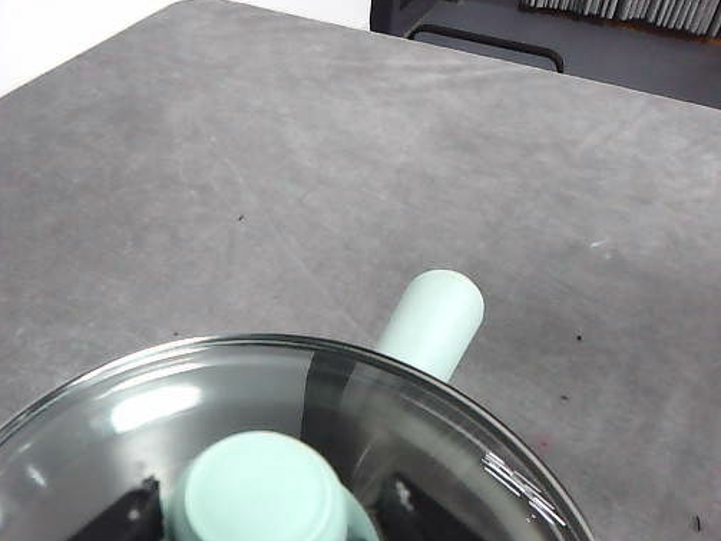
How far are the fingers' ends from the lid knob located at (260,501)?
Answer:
1.3 centimeters.
